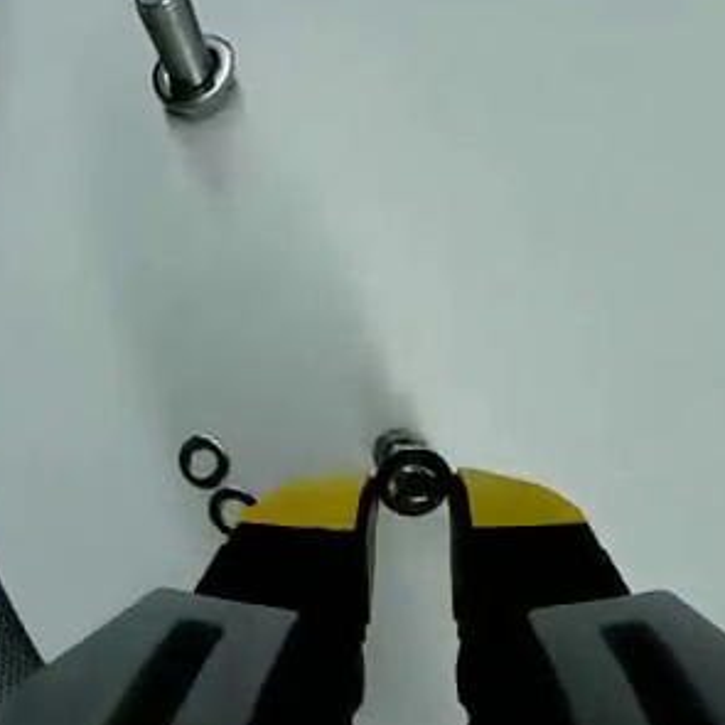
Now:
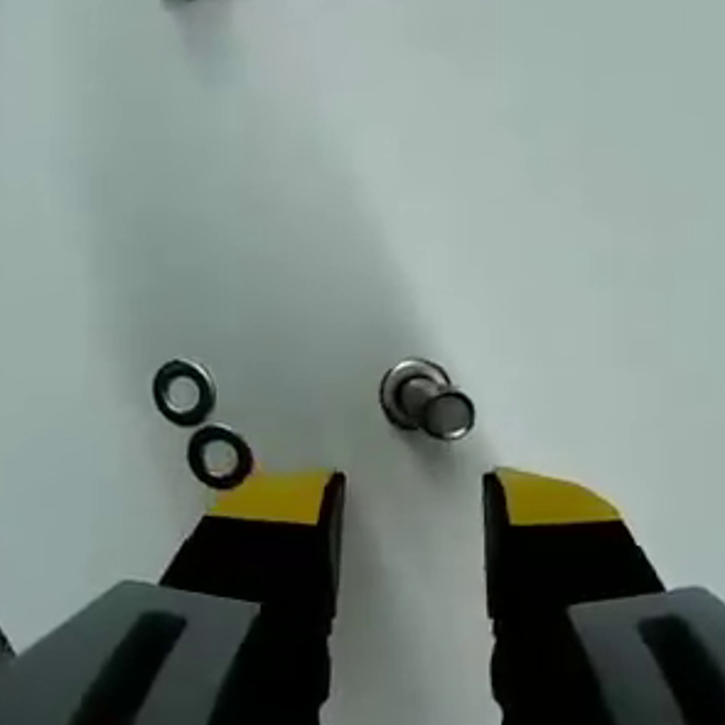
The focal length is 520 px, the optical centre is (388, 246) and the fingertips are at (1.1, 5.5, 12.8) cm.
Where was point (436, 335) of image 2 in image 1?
[414, 400]
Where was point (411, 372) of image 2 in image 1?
[394, 438]
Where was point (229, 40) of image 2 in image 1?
[230, 159]
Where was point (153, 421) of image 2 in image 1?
[178, 484]
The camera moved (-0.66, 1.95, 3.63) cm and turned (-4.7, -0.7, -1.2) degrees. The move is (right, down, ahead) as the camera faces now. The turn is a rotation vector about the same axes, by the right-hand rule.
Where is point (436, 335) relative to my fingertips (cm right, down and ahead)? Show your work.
Same point in image 1: (414, 400)
Lens distortion: too large to triangulate
Depth by eye ~ 14.8 cm
Right of the camera = (x - centre x) * depth / focal length = (436 - 388) * 14.8 / 520 = 1.4 cm
Down from the camera = (y - centre y) * depth / focal length = (335 - 246) * 14.8 / 520 = 2.5 cm
Offset = (right, down, depth) - fingertips = (1.4, 2.5, 14.8) - (1.1, 5.5, 12.8) = (0.3, -3.0, 2.0) cm
Would the fingertips close on that exact spot? no
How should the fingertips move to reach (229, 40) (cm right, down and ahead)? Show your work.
Same point in image 1: (230, 159)
Lens distortion: too large to triangulate
Depth by eye ~ 16.8 cm
Right of the camera ~ -5.6 cm
Down from the camera ~ -7.3 cm
Offset = (right, down, depth) - fingertips = (-5.6, -7.3, 16.8) - (1.1, 5.5, 12.8) = (-6.7, -12.8, 4.0) cm
Would the fingertips close on that exact spot? no
